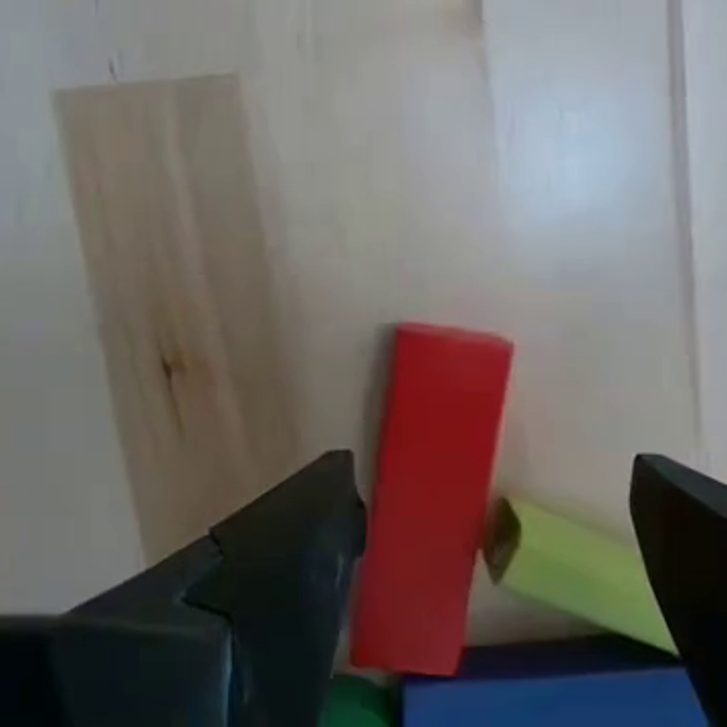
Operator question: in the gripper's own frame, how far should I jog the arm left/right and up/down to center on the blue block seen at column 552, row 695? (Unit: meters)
Right by 0.014 meters, down by 0.066 meters
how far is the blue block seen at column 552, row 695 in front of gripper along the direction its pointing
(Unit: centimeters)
1.6 centimeters
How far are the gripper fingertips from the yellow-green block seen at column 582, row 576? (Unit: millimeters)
39 millimeters
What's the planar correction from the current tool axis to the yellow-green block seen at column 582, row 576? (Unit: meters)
Right by 0.018 meters, down by 0.031 meters
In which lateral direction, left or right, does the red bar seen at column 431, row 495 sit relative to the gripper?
Left
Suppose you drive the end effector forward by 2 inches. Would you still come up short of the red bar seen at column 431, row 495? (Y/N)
N
